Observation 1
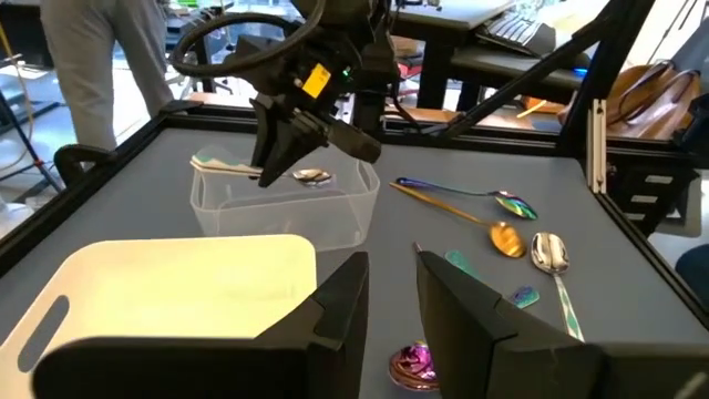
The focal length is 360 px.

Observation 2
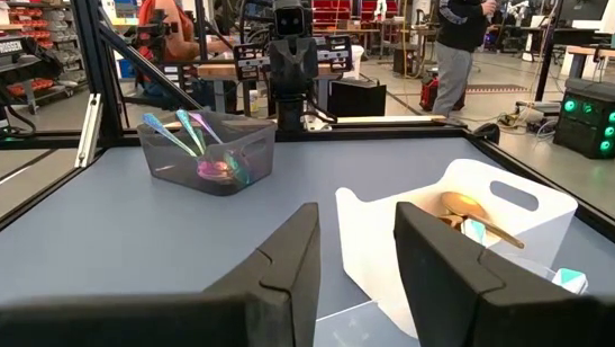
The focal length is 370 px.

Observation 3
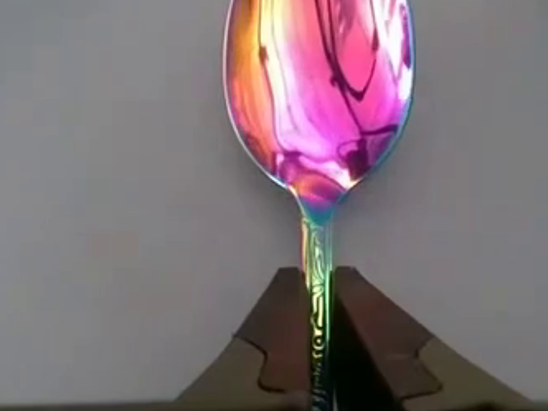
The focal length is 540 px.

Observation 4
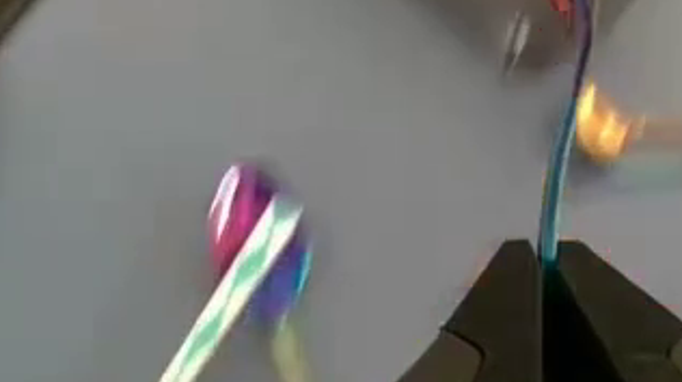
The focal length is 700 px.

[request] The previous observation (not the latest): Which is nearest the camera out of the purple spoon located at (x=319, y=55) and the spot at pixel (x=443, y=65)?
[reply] The purple spoon located at (x=319, y=55)
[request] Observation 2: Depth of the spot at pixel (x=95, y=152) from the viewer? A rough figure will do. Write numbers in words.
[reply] Seventy-one centimetres
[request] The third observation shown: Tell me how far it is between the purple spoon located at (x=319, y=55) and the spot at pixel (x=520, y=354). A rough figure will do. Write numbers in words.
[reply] Eight centimetres
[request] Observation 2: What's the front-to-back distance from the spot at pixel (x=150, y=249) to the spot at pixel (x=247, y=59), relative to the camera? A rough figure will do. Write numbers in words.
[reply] Fifteen centimetres
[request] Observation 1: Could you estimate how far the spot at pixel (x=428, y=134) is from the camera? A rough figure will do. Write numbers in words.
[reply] Sixty-three centimetres
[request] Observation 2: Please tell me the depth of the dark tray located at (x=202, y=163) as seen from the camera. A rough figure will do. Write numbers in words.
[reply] Fifty-two centimetres
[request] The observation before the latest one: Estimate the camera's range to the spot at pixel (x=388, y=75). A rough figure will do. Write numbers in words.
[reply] Twelve centimetres
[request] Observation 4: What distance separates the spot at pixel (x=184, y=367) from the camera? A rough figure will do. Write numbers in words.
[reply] Twenty-eight centimetres
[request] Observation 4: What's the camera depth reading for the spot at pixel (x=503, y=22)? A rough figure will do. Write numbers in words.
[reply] Forty-two centimetres
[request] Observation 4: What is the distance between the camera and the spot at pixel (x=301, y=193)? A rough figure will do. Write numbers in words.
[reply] Thirty-six centimetres
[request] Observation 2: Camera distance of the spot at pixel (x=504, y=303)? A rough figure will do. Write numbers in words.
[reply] Five centimetres
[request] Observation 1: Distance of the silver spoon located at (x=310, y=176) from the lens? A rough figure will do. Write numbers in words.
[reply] Forty-nine centimetres
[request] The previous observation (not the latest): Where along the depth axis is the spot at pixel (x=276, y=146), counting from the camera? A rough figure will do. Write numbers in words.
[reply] Twelve centimetres
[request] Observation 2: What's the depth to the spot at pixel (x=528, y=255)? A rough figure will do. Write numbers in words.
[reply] Thirty-one centimetres
